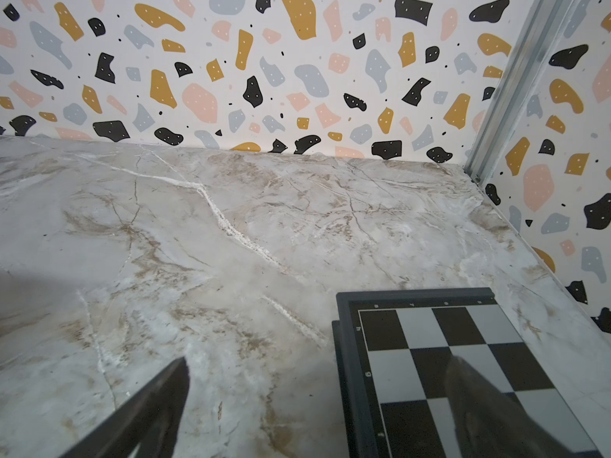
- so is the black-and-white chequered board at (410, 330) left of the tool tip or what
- no
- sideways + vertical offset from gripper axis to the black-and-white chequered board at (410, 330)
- 6.1 cm to the right / 5.1 cm down
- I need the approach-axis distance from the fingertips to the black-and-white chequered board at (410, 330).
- 6.6 cm
